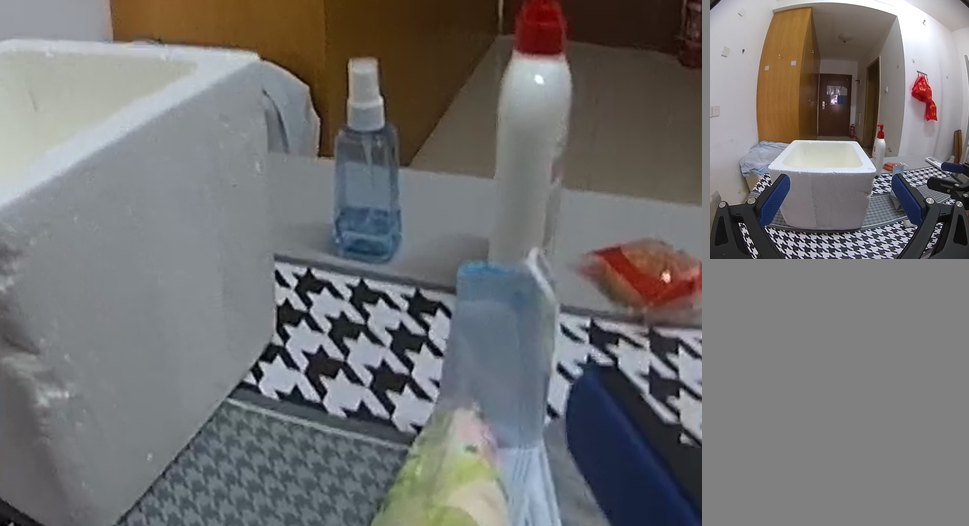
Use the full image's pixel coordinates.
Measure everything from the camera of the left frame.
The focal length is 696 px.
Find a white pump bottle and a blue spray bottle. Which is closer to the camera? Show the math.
White pump bottle: pixel (524, 144), depth ≈ 34.1 cm
Blue spray bottle: pixel (368, 168), depth ≈ 42.5 cm
Comparison: 34.1 < 42.5
Answer: white pump bottle
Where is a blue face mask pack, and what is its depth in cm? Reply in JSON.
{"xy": [503, 361], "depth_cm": 25.3}
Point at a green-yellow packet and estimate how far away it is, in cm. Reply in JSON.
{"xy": [442, 502], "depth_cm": 19.9}
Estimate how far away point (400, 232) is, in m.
0.477
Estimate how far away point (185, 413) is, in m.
0.301
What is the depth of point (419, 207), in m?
0.505
